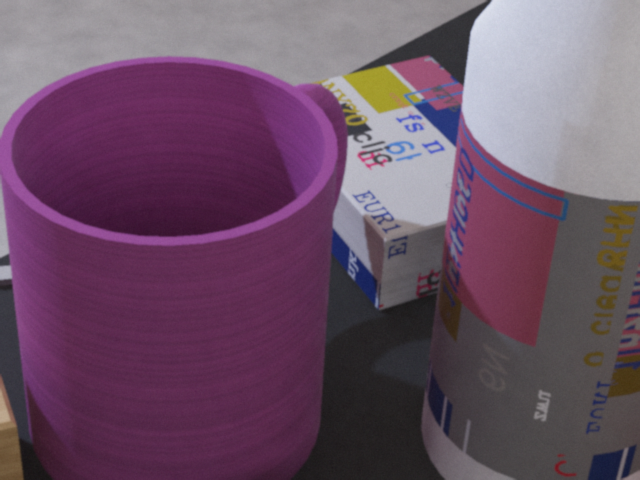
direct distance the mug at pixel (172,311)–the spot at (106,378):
1 inch
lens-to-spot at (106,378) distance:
13 inches
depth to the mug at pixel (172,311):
13 inches
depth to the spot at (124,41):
71 inches
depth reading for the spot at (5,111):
65 inches
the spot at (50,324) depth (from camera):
13 inches
